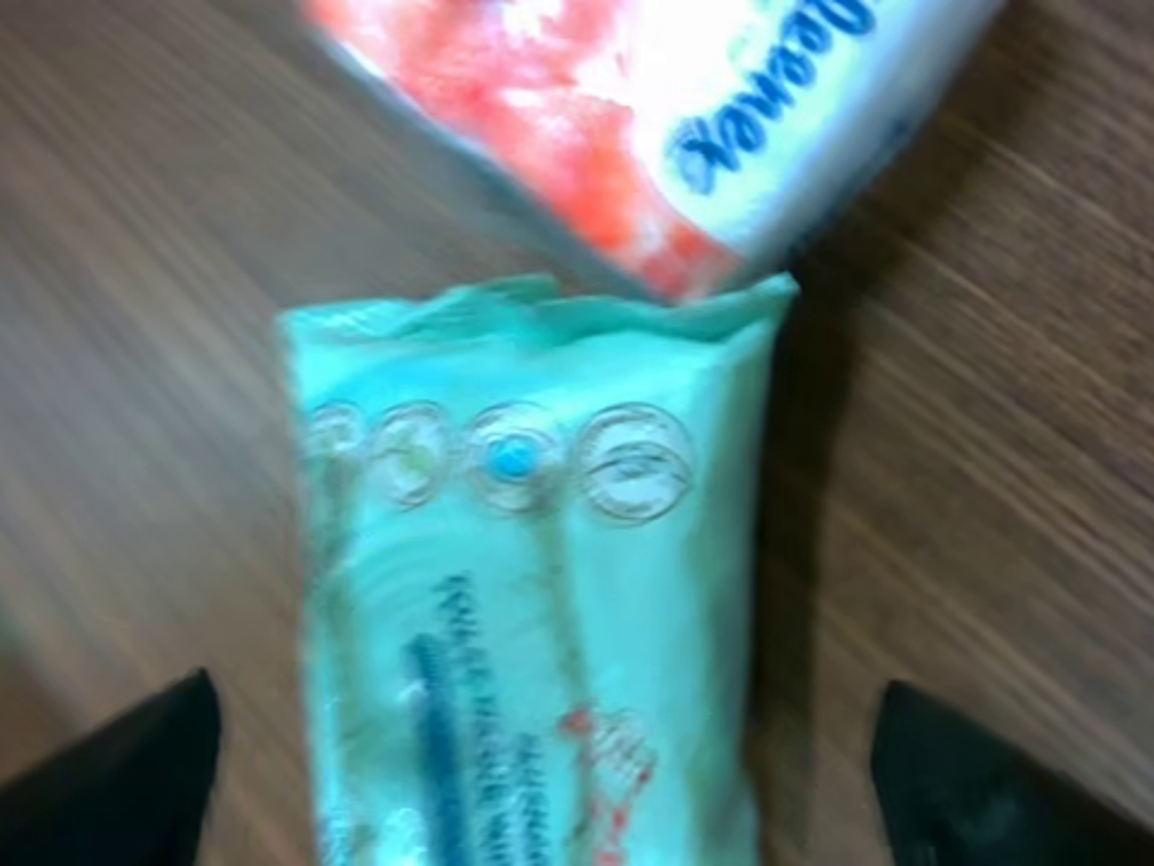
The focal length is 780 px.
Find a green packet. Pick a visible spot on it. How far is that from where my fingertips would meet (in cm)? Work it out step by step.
Where the fingertips would meet: at (544, 717), depth ≈ 9.5 cm
Green packet: at (530, 424), depth ≈ 10.3 cm
Forward = object depth - fingertip depth = 10.3 - 9.5 = 0.8 cm
Right of the fingertips ≈ -0.2 cm
Down from the fingertips ≈ -3.6 cm
Total distance = √(forward² + right² + down²) = √(0.8² + (-0.2)² + (-3.6)²) = 3.7 cm
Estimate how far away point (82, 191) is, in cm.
17.9
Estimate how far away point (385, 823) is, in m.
0.12
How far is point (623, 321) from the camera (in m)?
0.10
